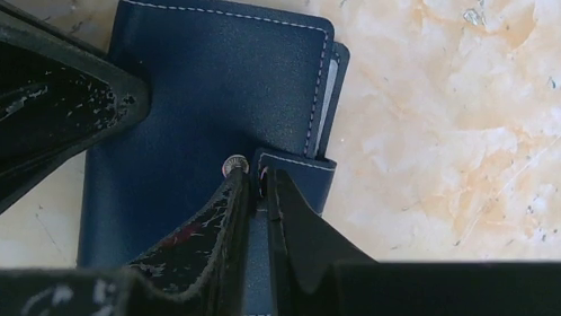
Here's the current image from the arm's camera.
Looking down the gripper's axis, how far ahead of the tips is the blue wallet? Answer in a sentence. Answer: Looking down the gripper's axis, the fingertips are behind the blue wallet by 0.03 metres.
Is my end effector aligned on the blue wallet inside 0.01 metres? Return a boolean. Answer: False
